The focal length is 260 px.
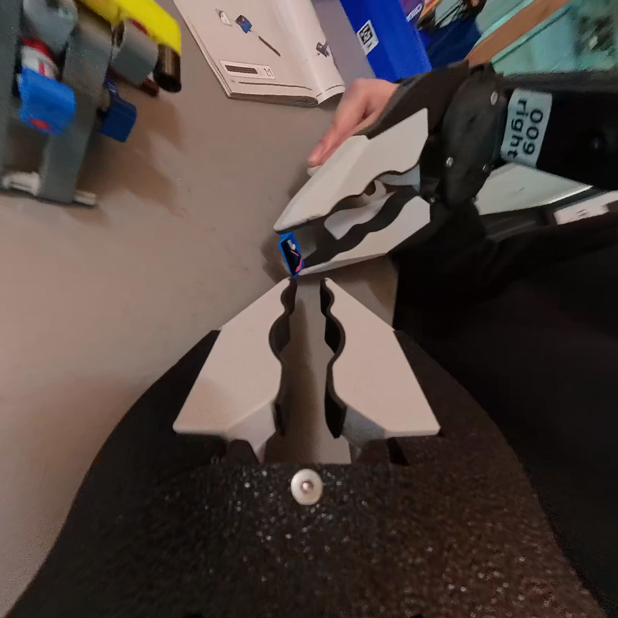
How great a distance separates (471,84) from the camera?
0.14m

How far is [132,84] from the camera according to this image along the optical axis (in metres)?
0.13

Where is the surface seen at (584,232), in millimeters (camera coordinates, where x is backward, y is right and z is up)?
(-256, 272, 76)

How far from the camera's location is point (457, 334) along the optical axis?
9.82 inches

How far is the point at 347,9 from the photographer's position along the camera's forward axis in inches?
19.94

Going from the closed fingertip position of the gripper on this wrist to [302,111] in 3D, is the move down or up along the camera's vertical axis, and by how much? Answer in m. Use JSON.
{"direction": "up", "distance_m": 0.174}

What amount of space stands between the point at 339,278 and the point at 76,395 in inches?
7.09

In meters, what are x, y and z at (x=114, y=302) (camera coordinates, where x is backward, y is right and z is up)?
(-0.099, -0.075, 0.003)

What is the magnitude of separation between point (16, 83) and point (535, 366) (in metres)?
0.30

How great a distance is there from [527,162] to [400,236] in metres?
0.09

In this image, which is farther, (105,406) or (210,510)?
(105,406)

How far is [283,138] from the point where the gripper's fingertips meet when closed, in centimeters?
14.0

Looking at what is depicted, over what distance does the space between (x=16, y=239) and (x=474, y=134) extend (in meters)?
0.23

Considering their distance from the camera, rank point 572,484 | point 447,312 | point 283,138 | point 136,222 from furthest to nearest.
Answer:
point 447,312 > point 283,138 > point 572,484 > point 136,222

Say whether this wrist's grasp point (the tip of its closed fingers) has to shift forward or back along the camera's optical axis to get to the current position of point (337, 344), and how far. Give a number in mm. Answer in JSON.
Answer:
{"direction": "back", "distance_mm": 56}

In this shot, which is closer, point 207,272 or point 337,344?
point 337,344

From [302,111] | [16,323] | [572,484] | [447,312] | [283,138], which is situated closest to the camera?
[16,323]

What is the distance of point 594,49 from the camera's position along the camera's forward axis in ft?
12.68

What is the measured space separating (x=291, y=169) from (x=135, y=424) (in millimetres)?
205

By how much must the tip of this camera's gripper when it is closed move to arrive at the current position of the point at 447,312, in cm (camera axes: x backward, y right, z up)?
(-12.8, 15.0, -1.8)

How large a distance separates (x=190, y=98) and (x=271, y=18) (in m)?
0.15

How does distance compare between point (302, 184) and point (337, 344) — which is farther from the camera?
point (302, 184)

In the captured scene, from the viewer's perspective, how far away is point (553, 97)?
133 millimetres

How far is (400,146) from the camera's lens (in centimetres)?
14.2

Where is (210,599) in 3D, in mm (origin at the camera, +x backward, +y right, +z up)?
(-38, -14, -42)

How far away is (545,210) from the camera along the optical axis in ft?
1.90

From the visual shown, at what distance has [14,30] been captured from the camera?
0.06 metres
